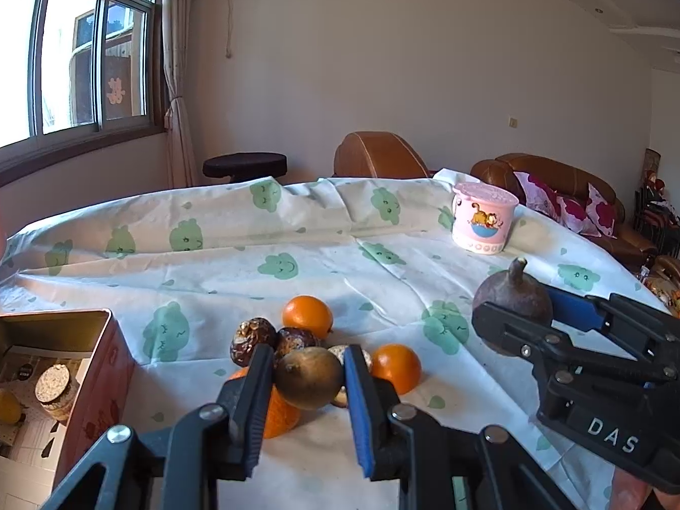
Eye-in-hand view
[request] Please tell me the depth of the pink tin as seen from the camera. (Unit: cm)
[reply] 35.9
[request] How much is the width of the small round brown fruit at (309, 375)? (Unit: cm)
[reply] 2.5
